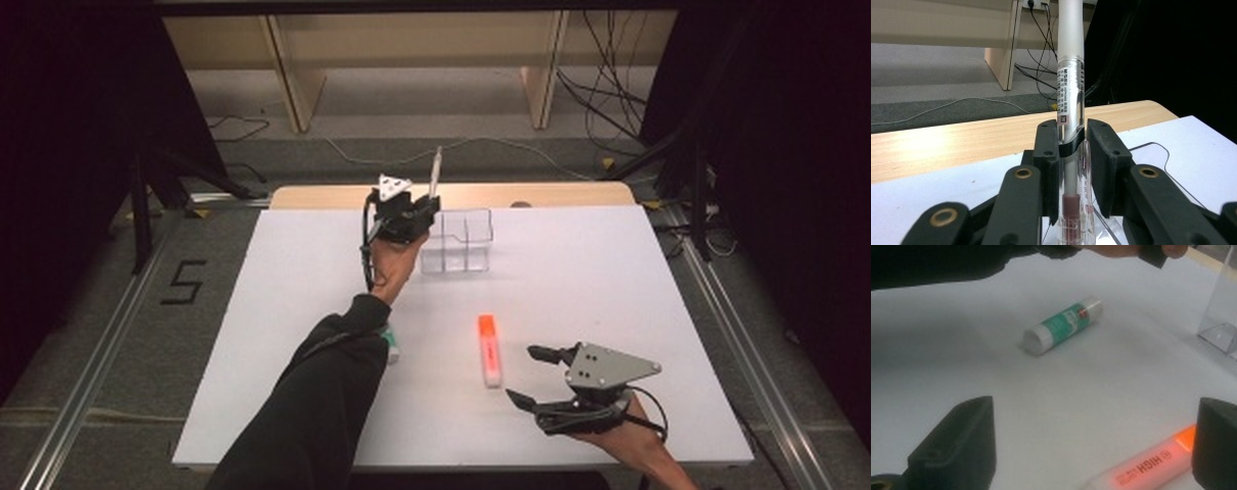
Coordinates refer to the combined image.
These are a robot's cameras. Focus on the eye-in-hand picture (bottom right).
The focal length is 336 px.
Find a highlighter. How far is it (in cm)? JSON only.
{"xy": [1137, 470], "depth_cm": 21.1}
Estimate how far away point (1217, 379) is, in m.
0.310
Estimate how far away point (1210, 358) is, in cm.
33.5
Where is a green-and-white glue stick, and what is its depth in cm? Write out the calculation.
Position in the image: (1062, 324)
Opposite edges: (1056, 315), (1068, 338)
Size in pixels = √((1068 − 1056)² + (338 − 315)²) = 26 px
Physical size ≈ 2.5 cm
Depth = focal length × physical size ÷ size in pixels = 336 × 2.5 ÷ 26 = 32.3 cm
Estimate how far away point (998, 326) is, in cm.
34.1
